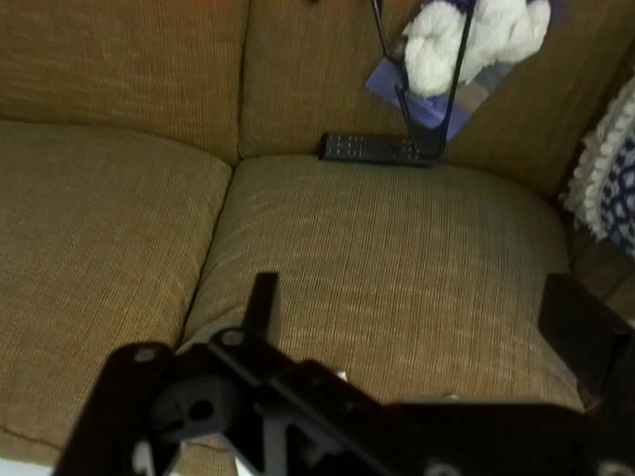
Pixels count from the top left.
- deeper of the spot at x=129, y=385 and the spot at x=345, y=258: the spot at x=345, y=258
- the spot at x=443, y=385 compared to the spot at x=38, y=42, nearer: the spot at x=443, y=385
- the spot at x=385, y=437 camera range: 7 centimetres
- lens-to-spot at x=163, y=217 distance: 68 centimetres
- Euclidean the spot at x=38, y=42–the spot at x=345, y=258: 56 centimetres
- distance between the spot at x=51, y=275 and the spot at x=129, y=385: 58 centimetres
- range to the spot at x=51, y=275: 60 centimetres
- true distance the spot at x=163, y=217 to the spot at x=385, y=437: 64 centimetres
